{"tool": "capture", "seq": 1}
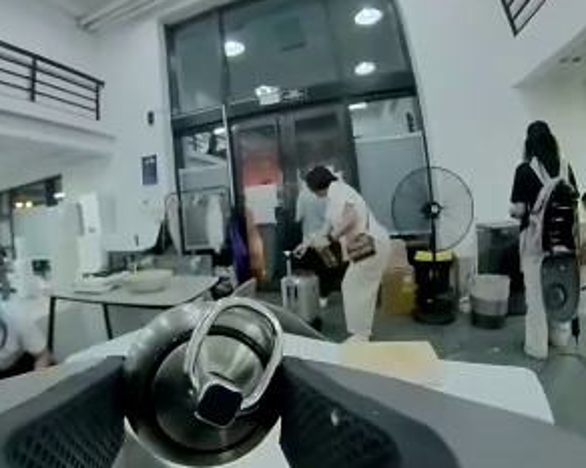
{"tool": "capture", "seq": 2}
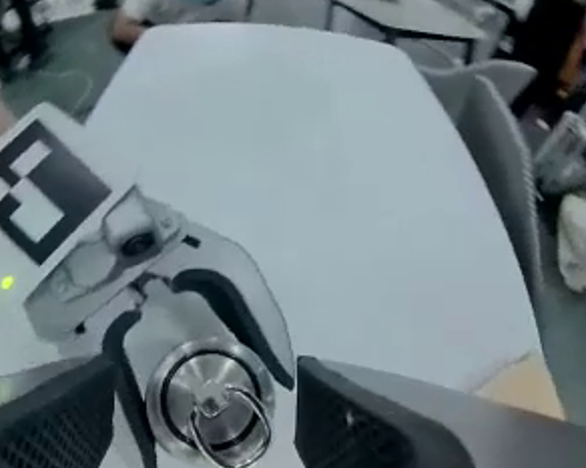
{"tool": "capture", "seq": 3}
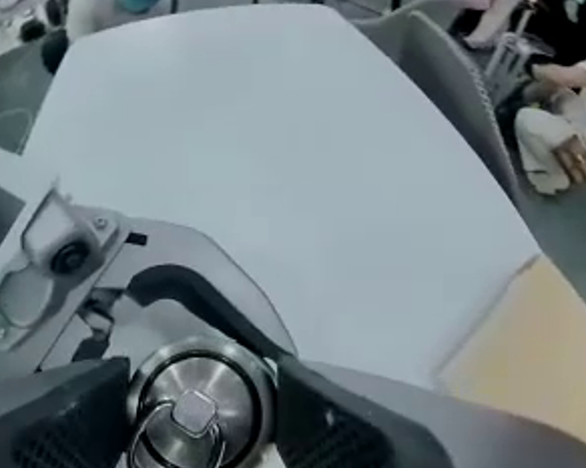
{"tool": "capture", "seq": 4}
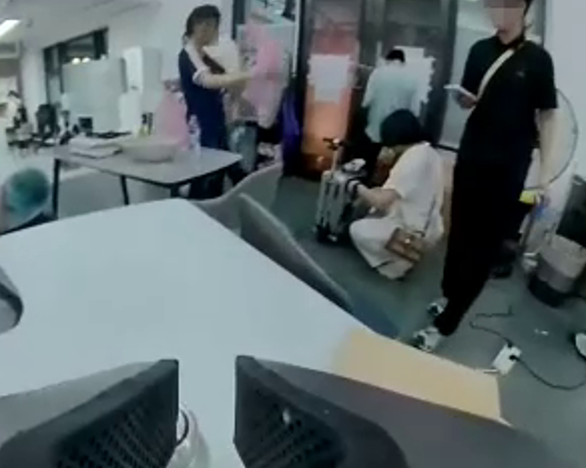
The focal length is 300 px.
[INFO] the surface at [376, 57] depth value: 3.4 m
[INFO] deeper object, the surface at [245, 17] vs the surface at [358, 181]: the surface at [245, 17]
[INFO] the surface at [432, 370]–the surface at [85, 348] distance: 0.5 m
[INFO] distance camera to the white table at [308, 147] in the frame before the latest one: 0.4 m
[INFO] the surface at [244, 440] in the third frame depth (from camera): 0.1 m
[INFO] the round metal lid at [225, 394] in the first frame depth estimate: 0.1 m
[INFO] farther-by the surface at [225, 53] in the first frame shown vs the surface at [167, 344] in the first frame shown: 4.4 m
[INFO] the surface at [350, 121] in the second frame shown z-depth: 0.5 m
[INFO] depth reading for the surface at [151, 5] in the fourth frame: 3.8 m
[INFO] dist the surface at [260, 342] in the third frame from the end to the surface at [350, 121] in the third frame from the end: 0.4 m
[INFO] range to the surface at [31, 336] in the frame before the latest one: 0.1 m
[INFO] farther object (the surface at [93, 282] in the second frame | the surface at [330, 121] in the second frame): the surface at [330, 121] in the second frame
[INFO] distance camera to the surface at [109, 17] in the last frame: 3.9 m
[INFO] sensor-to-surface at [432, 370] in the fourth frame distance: 0.4 m
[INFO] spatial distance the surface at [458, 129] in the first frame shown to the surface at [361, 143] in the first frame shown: 1.3 m
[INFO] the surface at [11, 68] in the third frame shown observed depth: 1.6 m
